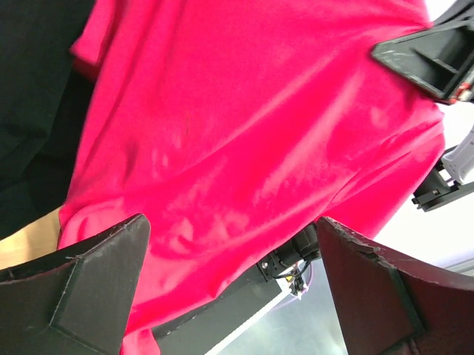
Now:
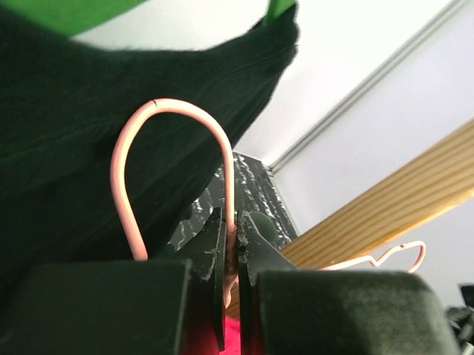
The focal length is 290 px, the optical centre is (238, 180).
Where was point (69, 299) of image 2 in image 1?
on the gripper
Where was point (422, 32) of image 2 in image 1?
out of view
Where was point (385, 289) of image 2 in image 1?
on the gripper
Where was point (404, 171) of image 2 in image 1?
out of view
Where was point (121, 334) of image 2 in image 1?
on the gripper
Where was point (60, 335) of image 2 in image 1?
on the gripper
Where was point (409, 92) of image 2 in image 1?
out of view
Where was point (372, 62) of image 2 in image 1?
out of view
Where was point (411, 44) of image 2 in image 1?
out of view
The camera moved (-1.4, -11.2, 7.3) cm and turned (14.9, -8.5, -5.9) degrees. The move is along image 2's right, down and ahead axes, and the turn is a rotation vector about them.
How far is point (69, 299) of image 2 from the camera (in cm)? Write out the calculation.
Same point in image 1: it moves with the camera, so can't triangulate
Depth by eye ≈ 3.2 cm
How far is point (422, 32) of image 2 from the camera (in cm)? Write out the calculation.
Same point in image 1: out of view, so can't triangulate
Depth by eye ≈ 86.5 cm
